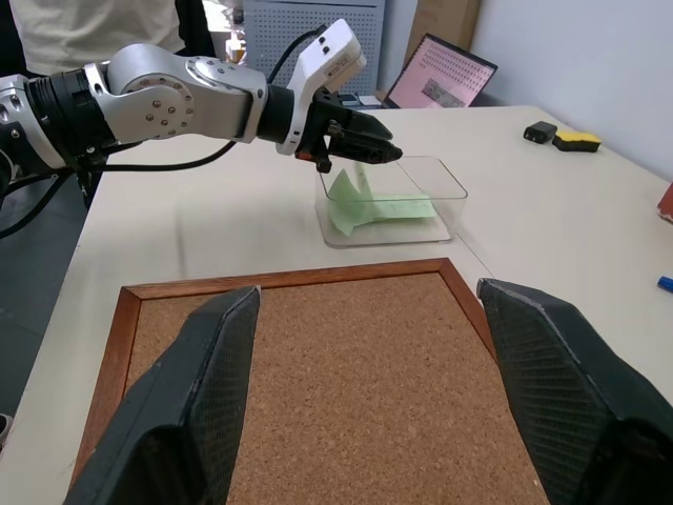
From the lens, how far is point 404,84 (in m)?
1.28

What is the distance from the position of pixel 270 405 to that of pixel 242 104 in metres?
0.24

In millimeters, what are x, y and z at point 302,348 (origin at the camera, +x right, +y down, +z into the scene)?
(-22, 70, 303)

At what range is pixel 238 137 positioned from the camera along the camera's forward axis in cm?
36.8

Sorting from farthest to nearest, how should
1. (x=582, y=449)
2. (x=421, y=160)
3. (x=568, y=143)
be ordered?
(x=568, y=143) > (x=421, y=160) > (x=582, y=449)

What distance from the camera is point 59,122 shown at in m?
0.29

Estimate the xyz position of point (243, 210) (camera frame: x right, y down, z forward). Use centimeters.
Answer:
(-9.9, -4.9, 46.5)

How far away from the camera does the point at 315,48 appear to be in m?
0.35

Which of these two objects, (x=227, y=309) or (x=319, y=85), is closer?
(x=227, y=309)

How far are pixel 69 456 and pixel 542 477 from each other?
0.884 feet

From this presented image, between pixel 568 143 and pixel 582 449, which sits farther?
pixel 568 143

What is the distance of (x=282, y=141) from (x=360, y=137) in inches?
2.98

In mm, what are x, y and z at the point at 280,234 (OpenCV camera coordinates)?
(-54, -21, 434)

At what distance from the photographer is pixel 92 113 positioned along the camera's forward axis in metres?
0.29

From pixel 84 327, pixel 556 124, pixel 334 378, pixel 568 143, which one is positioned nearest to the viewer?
pixel 334 378

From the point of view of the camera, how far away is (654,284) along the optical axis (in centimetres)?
41.9

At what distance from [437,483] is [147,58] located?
34.6cm

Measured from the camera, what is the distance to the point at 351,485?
229 mm

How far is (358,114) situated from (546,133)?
0.47m

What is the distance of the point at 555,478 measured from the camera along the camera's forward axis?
70 millimetres

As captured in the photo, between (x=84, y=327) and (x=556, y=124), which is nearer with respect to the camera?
(x=84, y=327)

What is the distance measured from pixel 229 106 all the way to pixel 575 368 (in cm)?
33.0

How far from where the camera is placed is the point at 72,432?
0.25 metres
